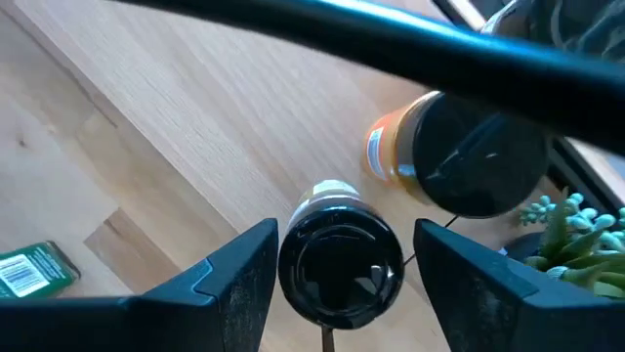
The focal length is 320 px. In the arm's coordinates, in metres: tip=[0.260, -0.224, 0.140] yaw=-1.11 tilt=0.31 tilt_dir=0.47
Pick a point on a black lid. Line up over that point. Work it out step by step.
Black lid: pixel (480, 160)
Going straight down, the gripper lands at: (349, 231)
Error right in the picture ≈ 0.040 m
Error up in the picture ≈ 0.025 m
Picture right, in the arm's axes = (cos(yaw), sin(yaw)) = (cos(-1.11), sin(-1.11)) = (0.445, -0.896)
Picture up, in the arm's axes = (-sin(yaw), cos(yaw)) = (0.896, 0.445)
Move = error right × picture right + error up × picture up = 0.040 × (0.445, -0.896) + 0.025 × (0.896, 0.445) = (0.040, -0.025) m
New position = tip + move = (0.260, -0.224) + (0.040, -0.025) = (0.300, -0.249) m
Distance to move = √(0.040² + (-0.025)²) = 0.047 m
Lined up to begin with (within 0.02 m)? 0.047 ≥ 0.02, so no
